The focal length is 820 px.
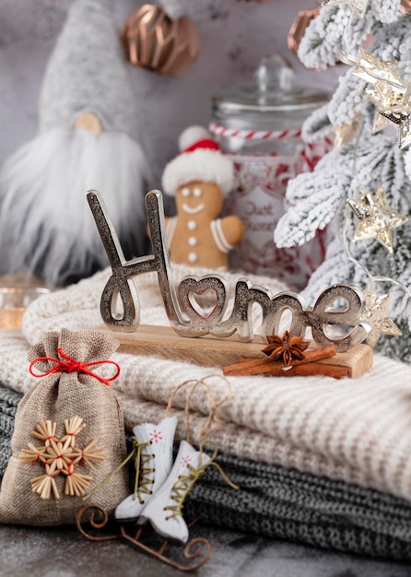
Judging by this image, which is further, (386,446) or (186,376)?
(186,376)

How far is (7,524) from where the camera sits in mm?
697

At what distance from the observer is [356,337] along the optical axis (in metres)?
0.75

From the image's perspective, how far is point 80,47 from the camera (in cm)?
120

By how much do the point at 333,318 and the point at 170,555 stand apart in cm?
25

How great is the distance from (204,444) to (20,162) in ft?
2.18

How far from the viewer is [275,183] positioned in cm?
113

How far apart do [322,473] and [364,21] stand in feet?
1.62

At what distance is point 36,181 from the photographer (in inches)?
47.1

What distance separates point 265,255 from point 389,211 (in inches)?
12.5

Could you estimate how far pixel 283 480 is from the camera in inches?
26.4

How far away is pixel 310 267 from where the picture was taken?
1.17 m

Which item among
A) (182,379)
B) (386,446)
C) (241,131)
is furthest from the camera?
(241,131)

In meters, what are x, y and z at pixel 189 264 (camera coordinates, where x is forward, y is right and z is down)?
(1.13, -0.02, -0.03)

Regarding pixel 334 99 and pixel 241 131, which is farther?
pixel 241 131

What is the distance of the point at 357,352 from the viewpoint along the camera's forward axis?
752 millimetres

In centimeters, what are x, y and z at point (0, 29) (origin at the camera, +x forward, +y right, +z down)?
(134, -34, -42)

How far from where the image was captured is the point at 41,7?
4.43ft

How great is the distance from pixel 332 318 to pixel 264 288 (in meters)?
0.07

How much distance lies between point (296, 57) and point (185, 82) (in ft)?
0.62

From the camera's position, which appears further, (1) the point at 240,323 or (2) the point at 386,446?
(1) the point at 240,323

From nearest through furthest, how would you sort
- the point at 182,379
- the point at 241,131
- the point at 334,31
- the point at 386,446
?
the point at 386,446 → the point at 182,379 → the point at 334,31 → the point at 241,131

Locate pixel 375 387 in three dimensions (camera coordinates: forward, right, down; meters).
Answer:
(0.71, 0.15, 0.09)
